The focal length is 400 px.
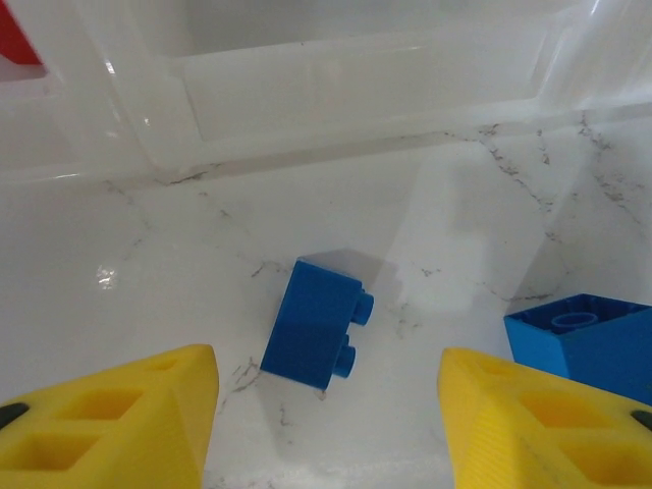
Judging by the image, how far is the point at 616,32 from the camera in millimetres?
97

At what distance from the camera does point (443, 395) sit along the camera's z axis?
93mm

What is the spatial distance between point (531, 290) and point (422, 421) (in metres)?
0.061

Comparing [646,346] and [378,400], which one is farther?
[378,400]

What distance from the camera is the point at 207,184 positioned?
0.450 ft

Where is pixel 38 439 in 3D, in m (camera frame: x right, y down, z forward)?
(-0.042, 0.029, 0.059)

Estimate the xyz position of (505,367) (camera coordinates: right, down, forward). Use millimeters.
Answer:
(36, 25, 80)

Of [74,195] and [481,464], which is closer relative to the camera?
[481,464]

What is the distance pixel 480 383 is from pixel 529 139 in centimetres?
10.5

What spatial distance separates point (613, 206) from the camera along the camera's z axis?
0.475 feet

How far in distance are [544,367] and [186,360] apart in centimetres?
10.6

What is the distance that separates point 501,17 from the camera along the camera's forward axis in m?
0.140

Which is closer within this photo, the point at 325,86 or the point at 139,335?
the point at 325,86

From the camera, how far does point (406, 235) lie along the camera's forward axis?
0.141 m

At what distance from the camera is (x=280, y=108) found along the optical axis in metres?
0.101

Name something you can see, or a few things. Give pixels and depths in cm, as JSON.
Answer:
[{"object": "blue brick", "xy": [316, 323], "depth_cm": 10.8}]

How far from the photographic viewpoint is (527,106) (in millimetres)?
110

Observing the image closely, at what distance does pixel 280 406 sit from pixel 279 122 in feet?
0.312
